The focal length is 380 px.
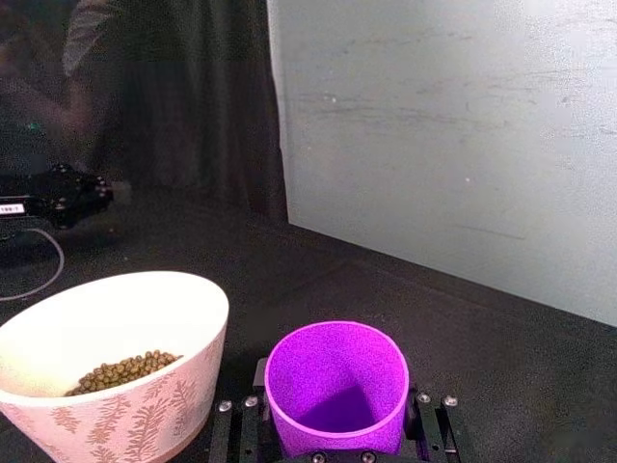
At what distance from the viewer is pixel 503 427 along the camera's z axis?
0.262 meters

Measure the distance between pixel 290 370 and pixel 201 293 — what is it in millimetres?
130

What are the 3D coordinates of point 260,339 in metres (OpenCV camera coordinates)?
(-0.046, 0.103, 0.367)

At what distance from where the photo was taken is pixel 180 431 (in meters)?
0.211

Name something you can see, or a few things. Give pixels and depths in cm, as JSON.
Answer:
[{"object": "bowl", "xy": [145, 414], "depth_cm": 18.5}, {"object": "cup", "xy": [335, 387], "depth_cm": 15.9}]

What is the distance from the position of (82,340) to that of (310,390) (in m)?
0.180

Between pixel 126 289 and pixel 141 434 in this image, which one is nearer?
pixel 141 434

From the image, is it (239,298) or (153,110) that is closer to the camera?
(239,298)

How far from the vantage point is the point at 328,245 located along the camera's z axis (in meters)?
0.514

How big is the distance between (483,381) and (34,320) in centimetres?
31.9

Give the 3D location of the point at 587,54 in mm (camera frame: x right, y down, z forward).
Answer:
(378, -241, 510)

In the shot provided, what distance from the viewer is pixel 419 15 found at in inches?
25.27

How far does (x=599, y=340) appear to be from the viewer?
318 millimetres

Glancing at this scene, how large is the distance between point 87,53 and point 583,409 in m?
0.892

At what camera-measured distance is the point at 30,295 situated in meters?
0.443

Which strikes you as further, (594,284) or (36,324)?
(594,284)

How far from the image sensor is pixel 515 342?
329 mm

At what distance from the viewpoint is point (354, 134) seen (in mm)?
813
